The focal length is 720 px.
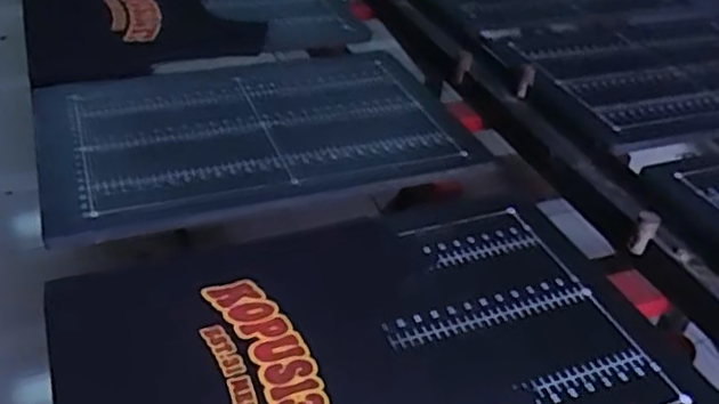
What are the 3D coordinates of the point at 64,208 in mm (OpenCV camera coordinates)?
(-355, 8, 867)

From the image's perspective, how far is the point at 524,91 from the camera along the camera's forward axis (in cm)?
112.1

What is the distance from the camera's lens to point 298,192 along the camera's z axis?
92.9cm

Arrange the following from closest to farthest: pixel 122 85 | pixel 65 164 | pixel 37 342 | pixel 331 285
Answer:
1. pixel 331 285
2. pixel 65 164
3. pixel 122 85
4. pixel 37 342

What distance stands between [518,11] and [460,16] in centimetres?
15.5

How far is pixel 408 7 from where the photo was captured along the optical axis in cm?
139.8

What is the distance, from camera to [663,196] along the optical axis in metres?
0.958

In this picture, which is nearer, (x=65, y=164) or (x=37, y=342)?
(x=65, y=164)

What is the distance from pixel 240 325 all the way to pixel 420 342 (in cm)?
18.6

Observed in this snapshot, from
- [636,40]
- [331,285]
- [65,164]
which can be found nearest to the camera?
[331,285]

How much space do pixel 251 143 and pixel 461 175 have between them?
0.959 ft

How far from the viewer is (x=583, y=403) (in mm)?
686

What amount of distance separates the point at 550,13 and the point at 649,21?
0.617ft

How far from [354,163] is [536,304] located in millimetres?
320

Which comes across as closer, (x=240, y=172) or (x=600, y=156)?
(x=240, y=172)

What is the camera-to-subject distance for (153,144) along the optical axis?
99.6 cm

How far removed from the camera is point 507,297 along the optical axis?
2.597 ft

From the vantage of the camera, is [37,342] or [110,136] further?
[37,342]

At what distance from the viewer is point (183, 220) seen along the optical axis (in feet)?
2.909

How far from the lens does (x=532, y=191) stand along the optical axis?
47.63 inches

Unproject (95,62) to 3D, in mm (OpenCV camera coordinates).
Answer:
(-445, -235, 1214)

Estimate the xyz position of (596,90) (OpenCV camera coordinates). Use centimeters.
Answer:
(37.4, -17.6, 113.7)

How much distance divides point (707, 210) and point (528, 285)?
0.997 ft
